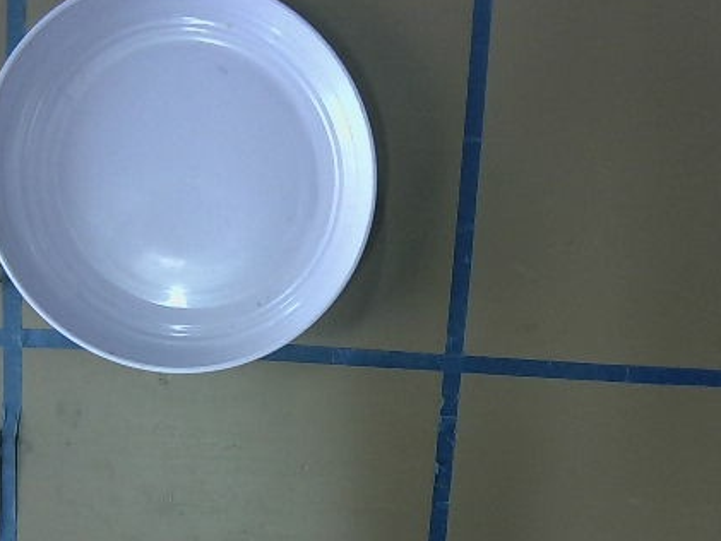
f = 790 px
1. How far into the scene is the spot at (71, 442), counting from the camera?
0.435 meters, roughly.
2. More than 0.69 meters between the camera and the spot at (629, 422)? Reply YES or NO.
NO
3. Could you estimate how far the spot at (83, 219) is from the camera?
Depth: 0.424 meters.
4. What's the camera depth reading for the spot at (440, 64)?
Depth: 0.428 meters.
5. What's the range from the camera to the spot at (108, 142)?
The depth is 0.422 meters.
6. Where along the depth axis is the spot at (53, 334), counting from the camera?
About 0.431 meters.
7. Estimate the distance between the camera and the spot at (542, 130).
I'd estimate 0.432 meters.
